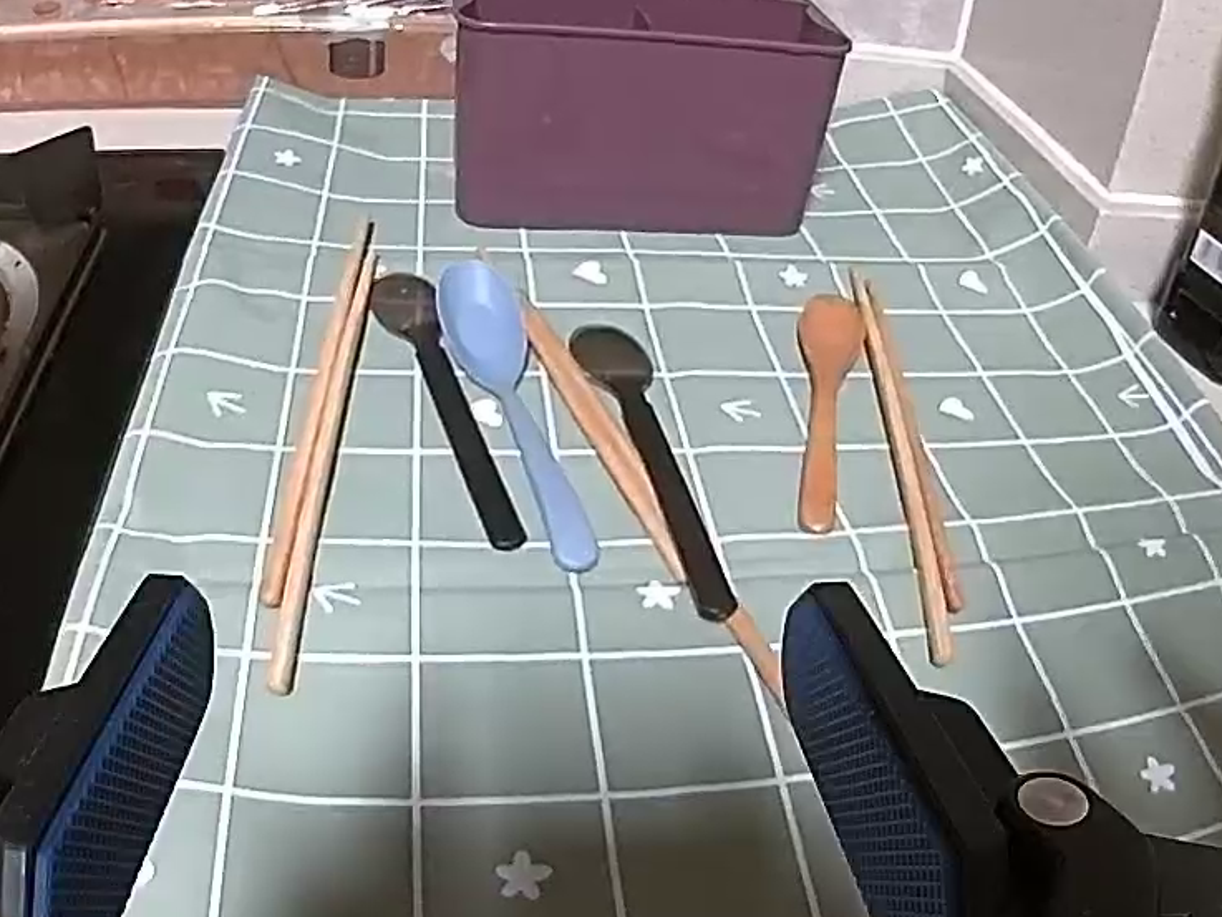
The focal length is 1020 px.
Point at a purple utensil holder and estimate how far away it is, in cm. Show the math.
Position in the image: (604, 101)
Edge pixels: (456, 97), (829, 110)
Apparent size = sqrt((829 - 456)^2 + (110 - 97)^2) = 373 px
True size: about 18.1 cm
Distance = focal length * true size / apparent size = 1020 * 18.1 / 373 = 49.5 cm
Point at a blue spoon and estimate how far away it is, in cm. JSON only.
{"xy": [484, 327], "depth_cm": 40.8}
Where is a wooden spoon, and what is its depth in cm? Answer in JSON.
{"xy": [834, 334], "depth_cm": 42.7}
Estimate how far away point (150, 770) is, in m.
0.089
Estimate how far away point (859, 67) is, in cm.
61.6
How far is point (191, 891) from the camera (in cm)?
21.6
